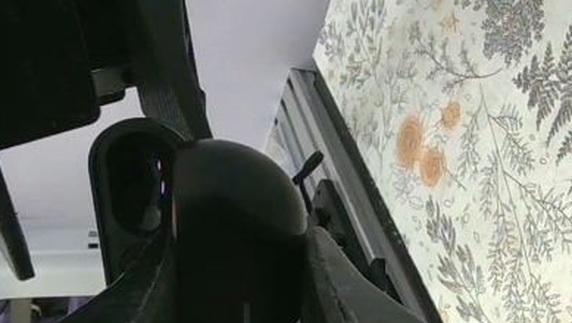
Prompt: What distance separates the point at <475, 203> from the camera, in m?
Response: about 0.398 m

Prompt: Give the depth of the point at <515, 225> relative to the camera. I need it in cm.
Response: about 36.0 cm

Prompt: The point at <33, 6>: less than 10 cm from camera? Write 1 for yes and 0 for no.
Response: 0

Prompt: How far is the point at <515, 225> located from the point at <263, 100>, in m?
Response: about 0.490 m

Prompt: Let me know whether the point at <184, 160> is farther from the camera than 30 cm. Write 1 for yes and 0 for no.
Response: 0

